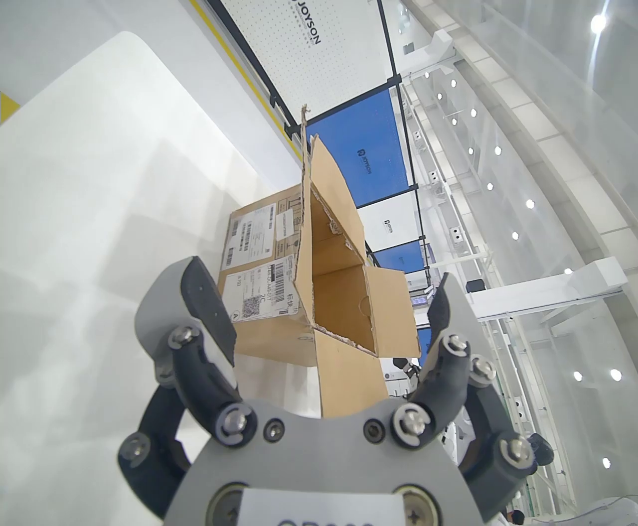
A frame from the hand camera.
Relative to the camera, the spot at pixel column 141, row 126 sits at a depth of 30 centimeters.
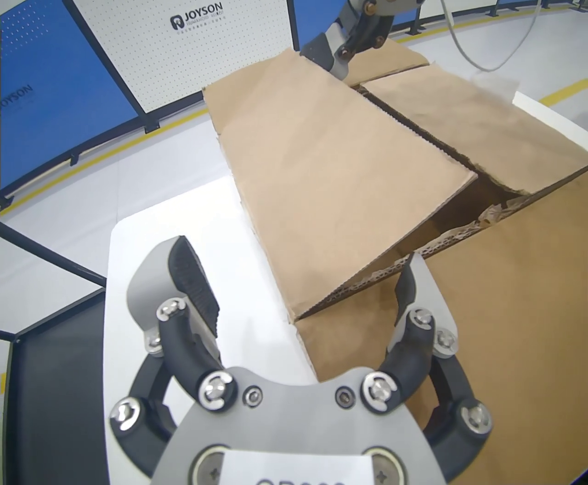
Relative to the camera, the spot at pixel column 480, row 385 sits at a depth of 10 centimeters.
